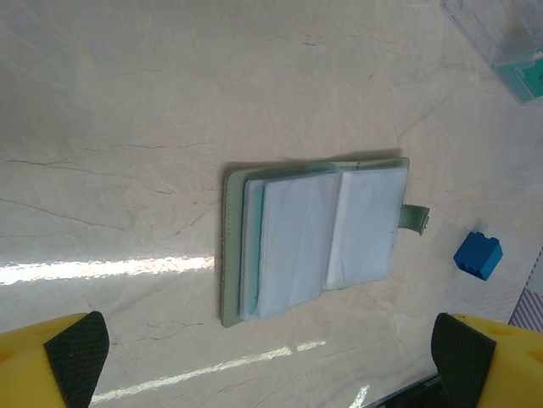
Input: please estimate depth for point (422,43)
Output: 240 mm.
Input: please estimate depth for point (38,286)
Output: 151 mm.
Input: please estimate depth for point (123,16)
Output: 136 mm.
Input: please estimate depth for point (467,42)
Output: 268 mm.
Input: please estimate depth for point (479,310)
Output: 496 mm.
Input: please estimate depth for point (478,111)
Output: 313 mm.
